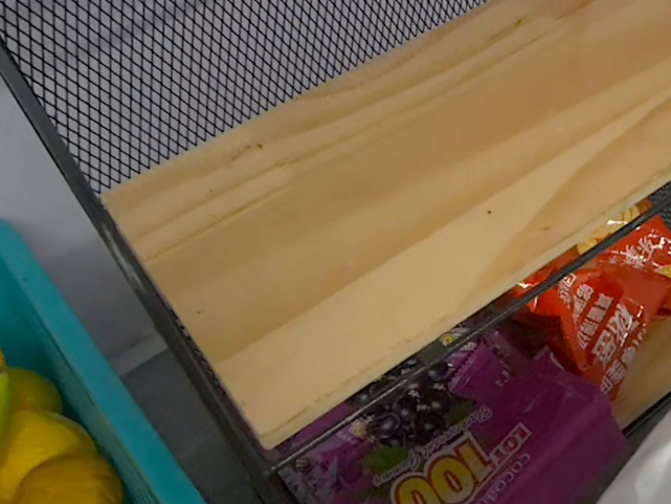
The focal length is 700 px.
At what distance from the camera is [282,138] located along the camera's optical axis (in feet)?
1.09

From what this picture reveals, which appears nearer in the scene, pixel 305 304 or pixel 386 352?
pixel 386 352

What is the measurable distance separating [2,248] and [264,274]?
0.21m

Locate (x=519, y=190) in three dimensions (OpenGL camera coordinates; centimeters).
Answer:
(7.4, 2.2, -27.7)

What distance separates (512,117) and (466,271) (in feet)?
0.29

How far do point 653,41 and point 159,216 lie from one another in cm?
23.4

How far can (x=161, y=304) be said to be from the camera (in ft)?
0.91

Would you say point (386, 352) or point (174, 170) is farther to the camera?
point (174, 170)

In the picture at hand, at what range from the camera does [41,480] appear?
367 mm

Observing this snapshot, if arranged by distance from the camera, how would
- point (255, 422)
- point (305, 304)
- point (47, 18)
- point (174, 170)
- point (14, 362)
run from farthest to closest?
point (14, 362)
point (174, 170)
point (47, 18)
point (305, 304)
point (255, 422)

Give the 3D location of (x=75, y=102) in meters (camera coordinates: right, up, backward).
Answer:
(-0.096, 0.051, -0.314)

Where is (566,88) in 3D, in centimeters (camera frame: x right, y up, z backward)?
(10.5, 6.8, -31.7)

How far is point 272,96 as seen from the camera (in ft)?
1.16

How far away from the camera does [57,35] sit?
30.1 centimetres

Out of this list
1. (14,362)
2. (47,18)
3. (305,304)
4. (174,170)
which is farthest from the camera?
(14,362)

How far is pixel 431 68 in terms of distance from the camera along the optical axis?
1.142ft

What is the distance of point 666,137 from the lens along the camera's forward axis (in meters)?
0.28

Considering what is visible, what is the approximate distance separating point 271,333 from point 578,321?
0.17m

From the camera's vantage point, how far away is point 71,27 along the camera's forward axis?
30.3cm

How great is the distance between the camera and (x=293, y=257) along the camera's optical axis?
0.28m

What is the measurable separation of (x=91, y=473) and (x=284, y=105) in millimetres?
193

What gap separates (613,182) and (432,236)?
7.4cm
